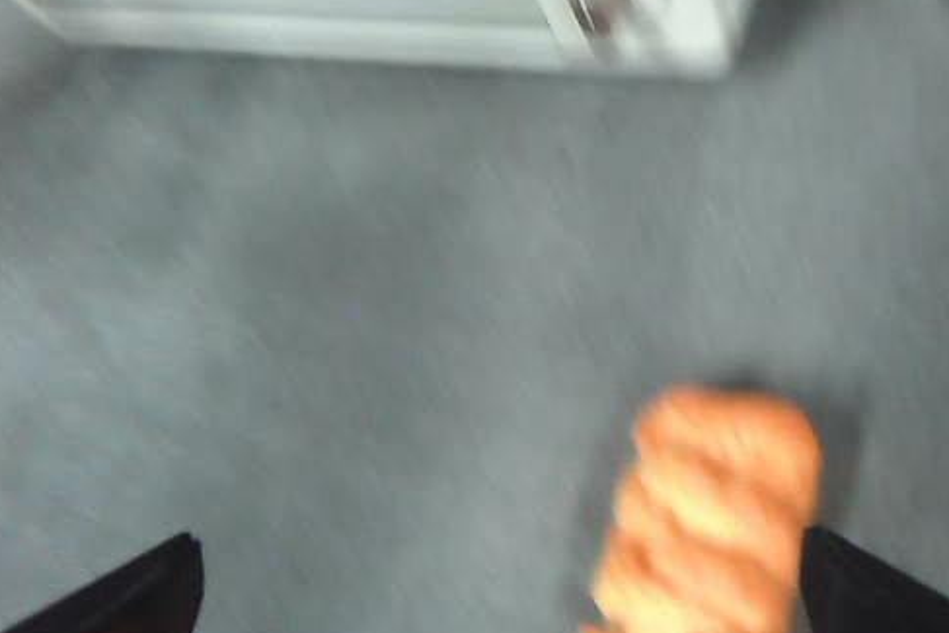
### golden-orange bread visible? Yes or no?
yes

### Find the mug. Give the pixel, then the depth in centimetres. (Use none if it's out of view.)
none

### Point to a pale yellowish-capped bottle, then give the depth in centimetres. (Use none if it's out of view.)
none

